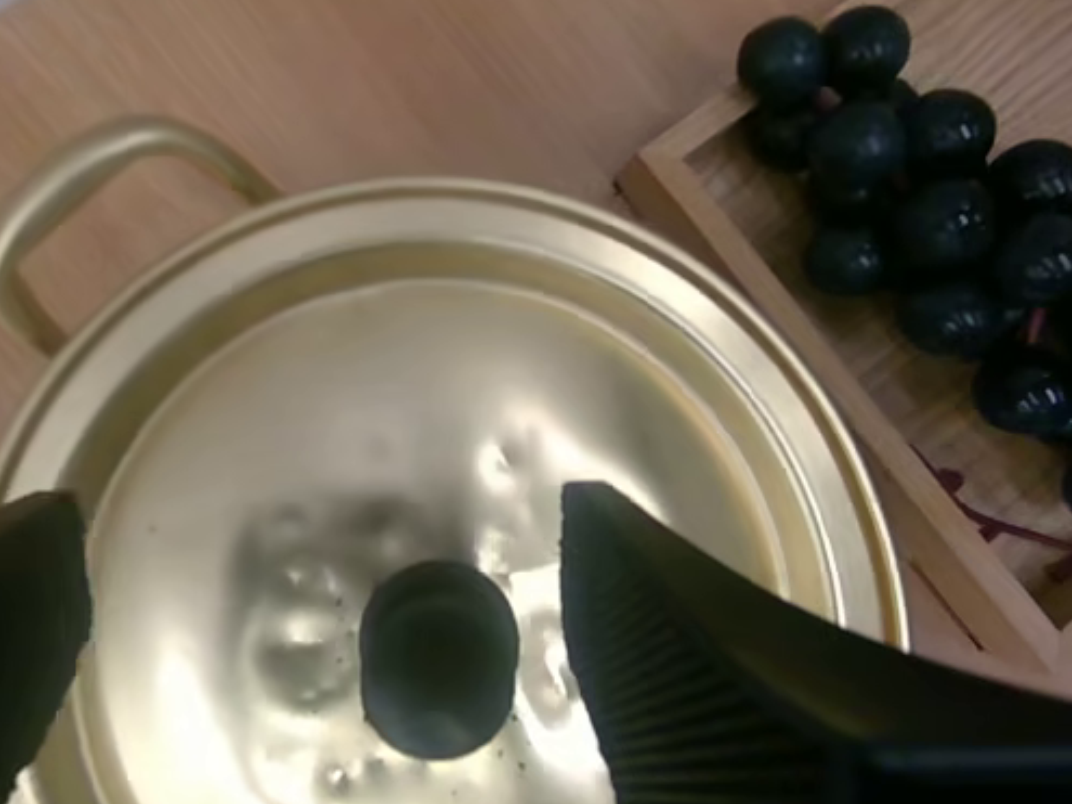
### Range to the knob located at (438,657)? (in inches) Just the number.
4.9

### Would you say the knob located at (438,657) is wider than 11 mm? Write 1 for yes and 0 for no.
1

